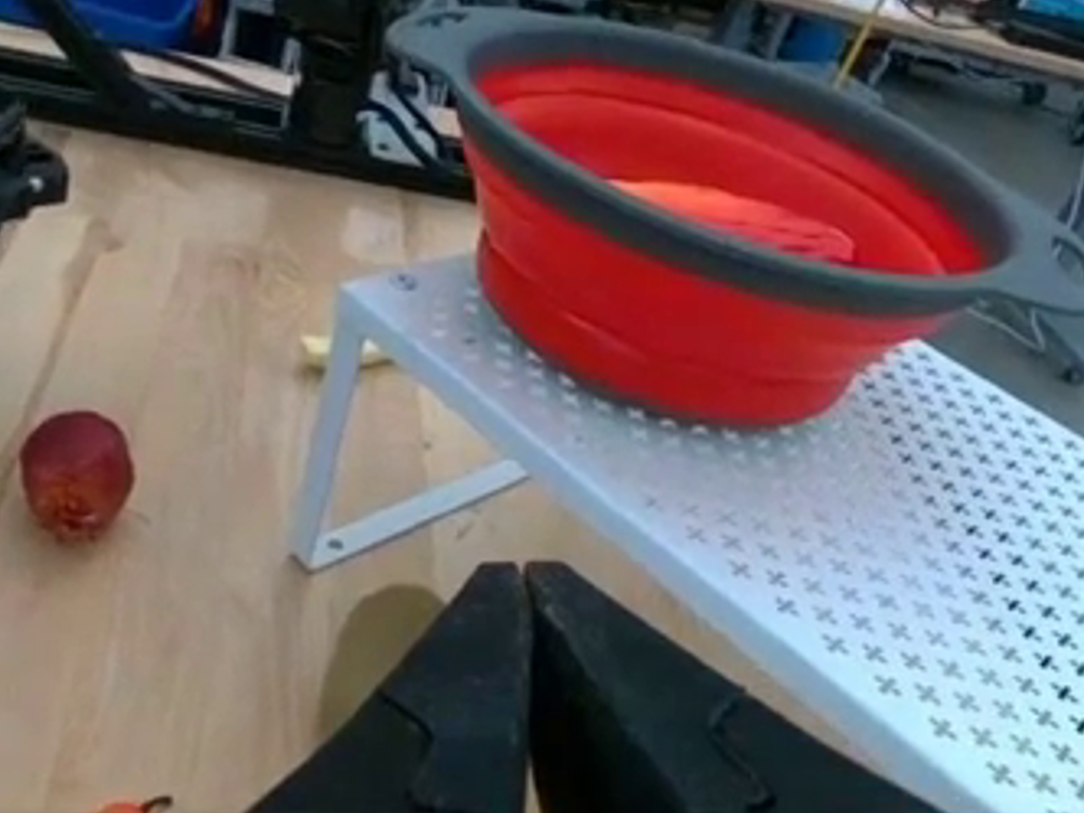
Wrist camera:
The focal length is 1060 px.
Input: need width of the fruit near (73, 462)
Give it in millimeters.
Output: ~41 millimeters
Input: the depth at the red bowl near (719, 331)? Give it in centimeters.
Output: ~30.1 centimeters
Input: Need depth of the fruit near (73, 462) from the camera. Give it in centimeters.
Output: ~41.6 centimeters
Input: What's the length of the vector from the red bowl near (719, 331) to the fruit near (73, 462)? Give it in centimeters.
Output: ~25.4 centimeters
